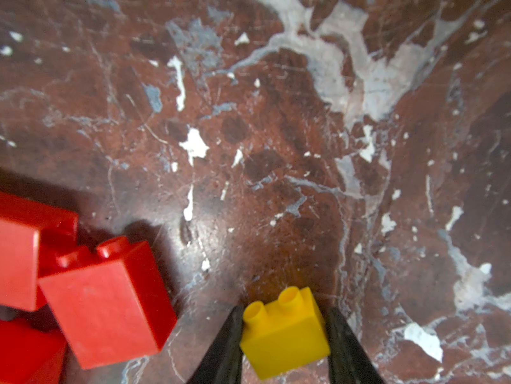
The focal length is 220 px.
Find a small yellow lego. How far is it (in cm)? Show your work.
Position in the image: (283, 343)
Opposite edges: (241, 348), (321, 316)
Span in pixels = √((321 - 241)² + (348 - 316)²) = 86 px
Actual span ≈ 3.1 cm
Distance = focal length · actual span / span in pixels = 220 · 3.1 / 86 = 7.9 cm
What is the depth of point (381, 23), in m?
0.07
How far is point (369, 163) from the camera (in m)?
0.09
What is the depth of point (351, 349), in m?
0.07
